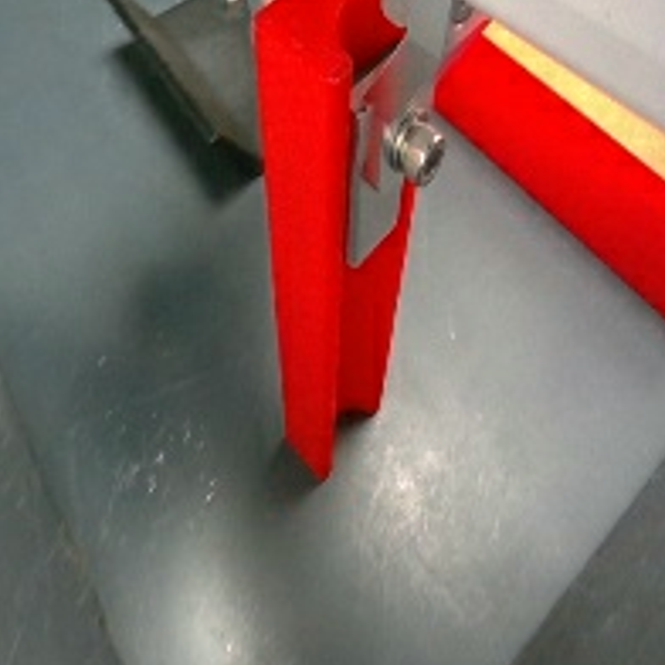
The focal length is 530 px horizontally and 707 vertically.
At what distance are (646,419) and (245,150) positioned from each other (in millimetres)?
211

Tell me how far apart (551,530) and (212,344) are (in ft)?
0.515

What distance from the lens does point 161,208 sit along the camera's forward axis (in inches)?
10.74

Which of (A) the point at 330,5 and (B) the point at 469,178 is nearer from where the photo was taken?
(A) the point at 330,5

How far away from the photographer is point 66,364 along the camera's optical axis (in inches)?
9.28

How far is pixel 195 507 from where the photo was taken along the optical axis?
215mm

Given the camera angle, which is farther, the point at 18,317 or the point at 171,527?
the point at 18,317

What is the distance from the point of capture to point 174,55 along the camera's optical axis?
0.940 feet

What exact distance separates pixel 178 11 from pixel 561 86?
0.754 ft

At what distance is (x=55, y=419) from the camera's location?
226 mm

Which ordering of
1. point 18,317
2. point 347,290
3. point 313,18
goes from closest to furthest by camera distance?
point 313,18, point 347,290, point 18,317

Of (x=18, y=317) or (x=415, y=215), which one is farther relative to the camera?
(x=415, y=215)

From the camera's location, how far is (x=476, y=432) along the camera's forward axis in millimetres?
235

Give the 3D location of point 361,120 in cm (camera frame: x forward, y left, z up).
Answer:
(12.5, -0.7, 3.8)

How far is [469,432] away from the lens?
0.235 m

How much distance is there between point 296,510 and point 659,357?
7.04 inches

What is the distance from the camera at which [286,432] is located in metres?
0.229

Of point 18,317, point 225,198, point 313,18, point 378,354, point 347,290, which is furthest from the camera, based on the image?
point 225,198

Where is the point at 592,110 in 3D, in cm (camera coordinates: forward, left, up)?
(24.6, -12.0, 7.8)

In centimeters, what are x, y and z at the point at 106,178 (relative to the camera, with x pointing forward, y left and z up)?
(27.9, 12.3, 6.3)

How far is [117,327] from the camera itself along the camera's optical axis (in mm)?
244

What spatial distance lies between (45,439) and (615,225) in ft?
0.897

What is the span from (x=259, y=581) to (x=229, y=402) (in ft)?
0.194
